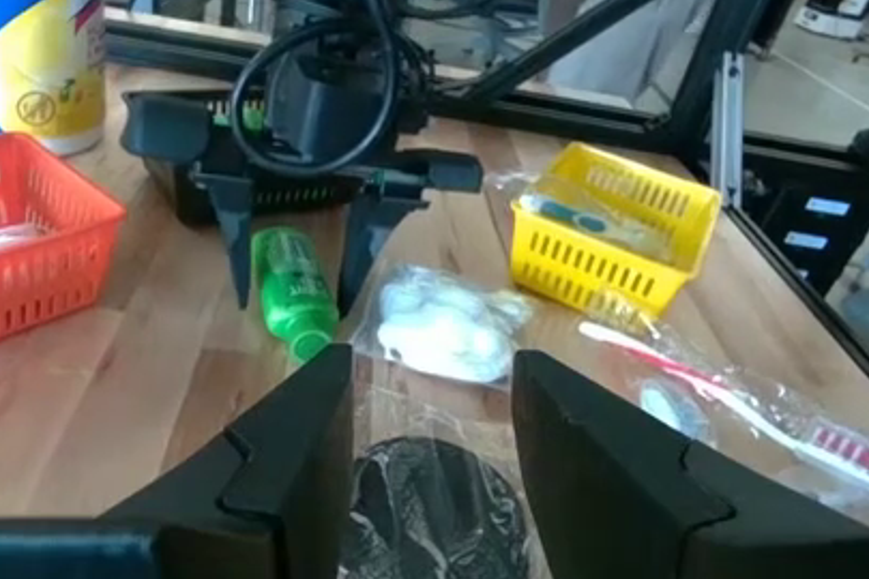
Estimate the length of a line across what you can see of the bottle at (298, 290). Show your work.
Actual size ≈ 4.0 cm
Opposite edges: (257, 304), (328, 281)
Apparent size = √((328 − 257)² + (304 − 281)²) = 75 px
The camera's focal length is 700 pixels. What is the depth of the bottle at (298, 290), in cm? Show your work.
Depth = focal length × actual size / apparent size = 700 × 4.0 / 75 = 37.3 cm
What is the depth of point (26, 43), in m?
0.439
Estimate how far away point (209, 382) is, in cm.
33.3
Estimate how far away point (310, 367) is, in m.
0.097
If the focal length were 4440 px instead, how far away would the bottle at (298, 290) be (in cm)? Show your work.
Depth = focal length × actual size / apparent size = 4440 × 4.0 / 75 = 236.8 cm
